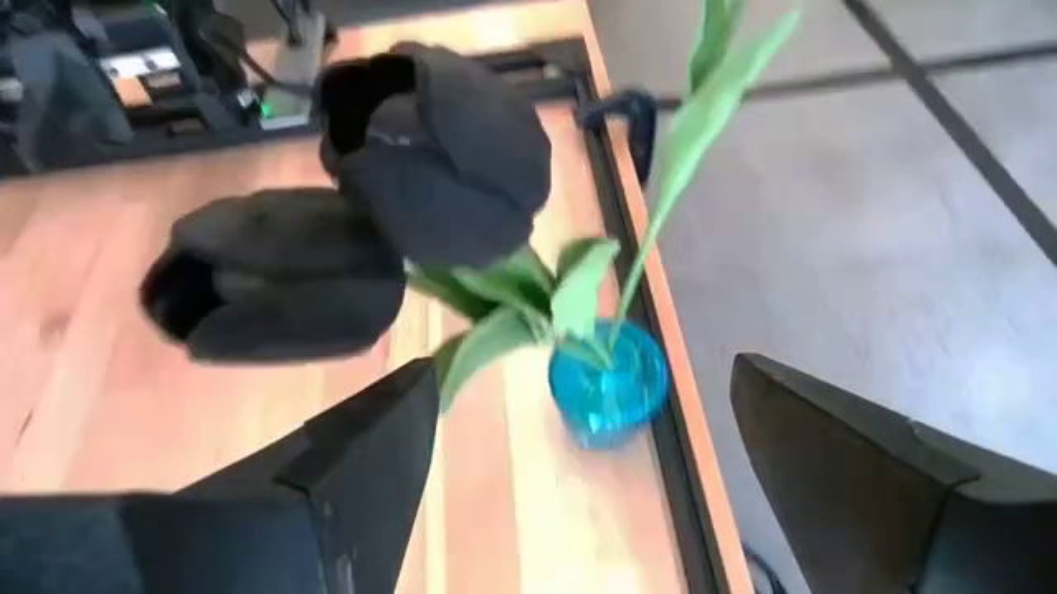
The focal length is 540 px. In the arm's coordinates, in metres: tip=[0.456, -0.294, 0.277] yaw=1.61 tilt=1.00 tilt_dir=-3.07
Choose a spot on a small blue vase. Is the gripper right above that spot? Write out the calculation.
Small blue vase: pixel (611, 398)
Spot straight below the gripper: (568, 590)
Offset right in the image ~ 0.027 m
Offset up in the image ~ 0.081 m
Image right, in the arm's axes = (cos(yaw), sin(yaw)) = (cos(1.61), sin(1.61)) = (-0.039, 0.999)
Image up, in the arm's axes = (-sin(yaw), cos(yaw)) = (-0.999, -0.039)
Move = offset right * image right + offset up * image up = 0.027 * (-0.039, 0.999) + 0.081 * (-0.999, -0.039) = (-0.082, 0.024) m
New position = tip + move = (0.456, -0.294) + (-0.082, 0.024) = (0.374, -0.270) m
Length of the move = sqrt((-0.082)**2 + 0.024**2) = 0.085 m
Lined up (within 0.02 m)? 0.085 >= 0.02, so no
